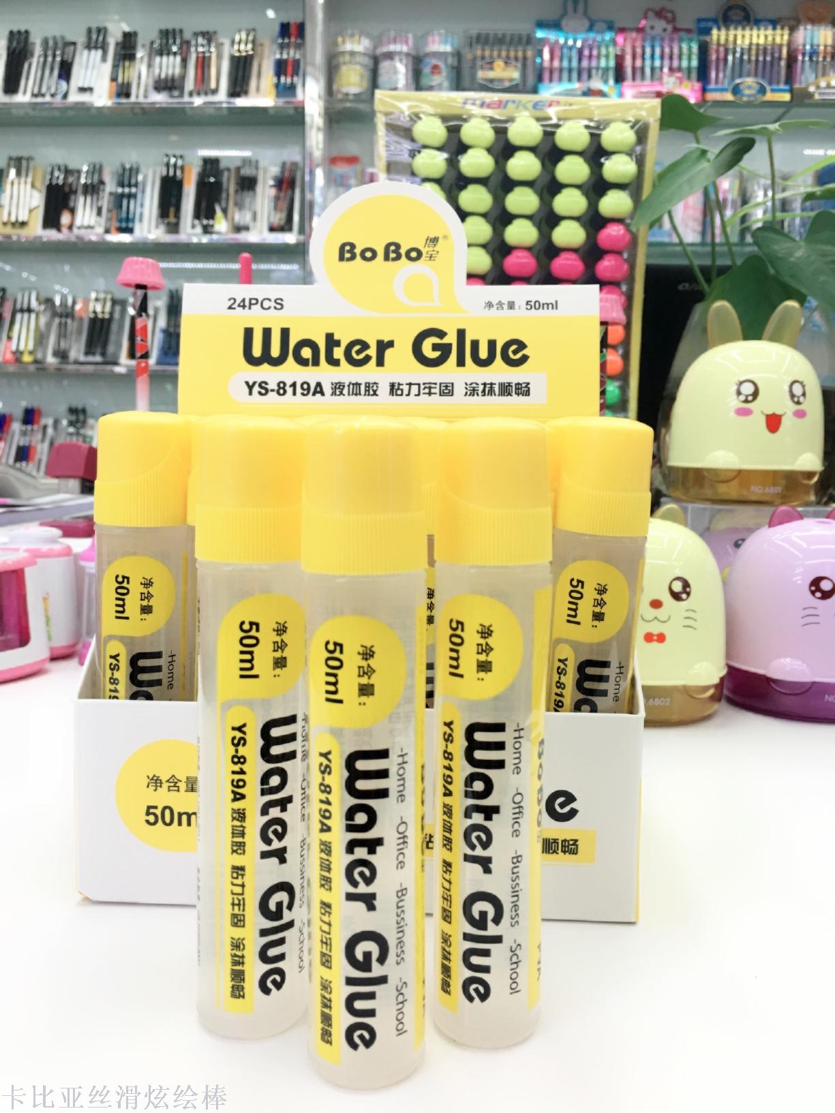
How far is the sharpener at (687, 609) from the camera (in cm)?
52.2
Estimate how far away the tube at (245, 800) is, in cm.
23.3
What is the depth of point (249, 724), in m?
0.22
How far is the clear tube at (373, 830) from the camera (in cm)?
21.5
